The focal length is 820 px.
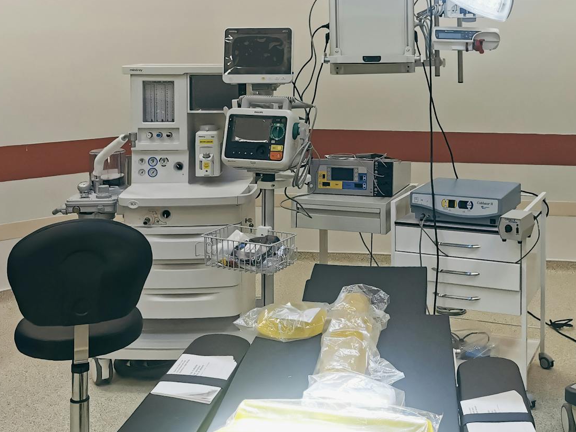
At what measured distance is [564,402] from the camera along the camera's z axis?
10.3ft

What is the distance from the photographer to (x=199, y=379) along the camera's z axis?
85.4 inches

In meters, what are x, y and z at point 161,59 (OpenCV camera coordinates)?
(-0.81, -1.00, 5.16)

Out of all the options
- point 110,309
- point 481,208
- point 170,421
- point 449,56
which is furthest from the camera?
point 449,56

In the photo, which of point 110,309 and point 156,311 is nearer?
point 110,309

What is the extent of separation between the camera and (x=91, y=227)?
229 cm

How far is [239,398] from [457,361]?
1758mm

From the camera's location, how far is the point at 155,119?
3.55m

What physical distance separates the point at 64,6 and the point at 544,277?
10.2 ft

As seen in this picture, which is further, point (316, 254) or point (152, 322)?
point (316, 254)

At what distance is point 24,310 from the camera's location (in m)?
2.29

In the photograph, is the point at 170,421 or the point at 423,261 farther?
the point at 423,261

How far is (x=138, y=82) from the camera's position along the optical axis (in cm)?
349

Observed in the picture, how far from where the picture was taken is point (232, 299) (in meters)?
3.48

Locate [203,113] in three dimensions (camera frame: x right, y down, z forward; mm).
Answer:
(-369, -449, 3551)

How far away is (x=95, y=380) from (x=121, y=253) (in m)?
1.50

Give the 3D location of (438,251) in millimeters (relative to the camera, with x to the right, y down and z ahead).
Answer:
(621, 144, 3423)

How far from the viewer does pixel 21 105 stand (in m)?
4.72

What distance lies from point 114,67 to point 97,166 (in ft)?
5.69

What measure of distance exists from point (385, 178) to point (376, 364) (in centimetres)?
150

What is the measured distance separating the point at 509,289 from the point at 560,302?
59.9 inches

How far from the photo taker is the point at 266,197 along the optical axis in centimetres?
329

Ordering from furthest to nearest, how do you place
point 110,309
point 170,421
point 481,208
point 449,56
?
point 449,56, point 481,208, point 110,309, point 170,421
